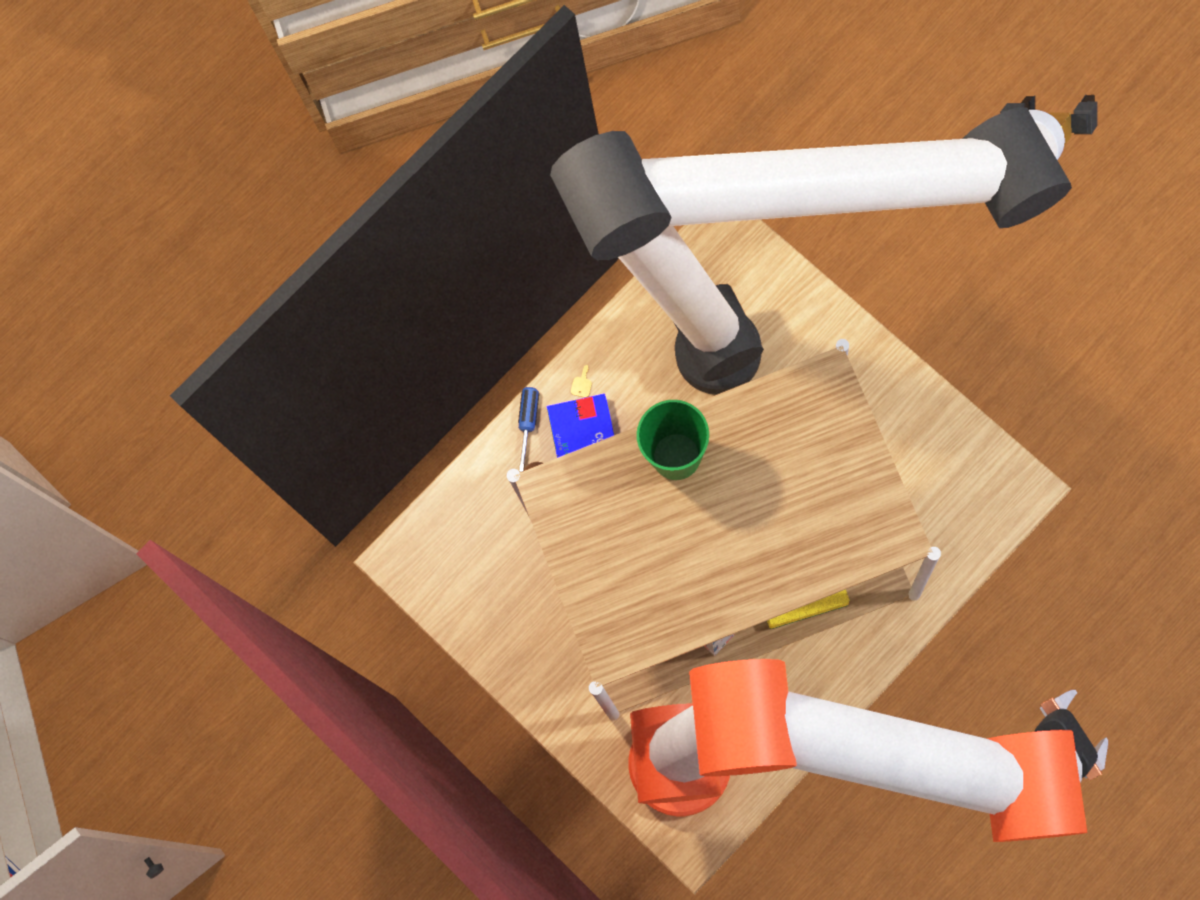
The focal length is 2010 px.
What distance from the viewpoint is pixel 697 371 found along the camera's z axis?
8.595ft

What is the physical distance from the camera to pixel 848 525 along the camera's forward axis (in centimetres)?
229.7

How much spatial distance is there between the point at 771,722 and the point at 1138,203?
186.8 centimetres

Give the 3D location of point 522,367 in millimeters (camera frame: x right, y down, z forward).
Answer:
(-137, -146, 3562)

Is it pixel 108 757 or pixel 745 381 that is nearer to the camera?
pixel 745 381

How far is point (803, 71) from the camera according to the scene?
365.1 cm

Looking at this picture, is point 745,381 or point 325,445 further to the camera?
point 325,445

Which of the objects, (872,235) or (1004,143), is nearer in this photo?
(1004,143)

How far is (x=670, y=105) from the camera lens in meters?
3.65

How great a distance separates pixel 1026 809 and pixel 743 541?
1.463 feet

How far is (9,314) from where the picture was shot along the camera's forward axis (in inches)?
144.01

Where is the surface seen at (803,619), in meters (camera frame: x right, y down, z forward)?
(0.259, 0.216, 2.561)

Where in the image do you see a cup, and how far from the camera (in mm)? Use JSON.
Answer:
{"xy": [673, 438], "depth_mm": 2332}

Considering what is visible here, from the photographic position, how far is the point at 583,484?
2331 millimetres

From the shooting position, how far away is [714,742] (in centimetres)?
200.3

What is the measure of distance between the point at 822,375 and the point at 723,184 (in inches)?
17.22

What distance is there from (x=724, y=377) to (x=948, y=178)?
2.069ft

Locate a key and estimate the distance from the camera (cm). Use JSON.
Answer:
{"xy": [581, 384], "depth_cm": 266.0}

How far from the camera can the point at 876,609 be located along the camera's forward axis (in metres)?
2.56
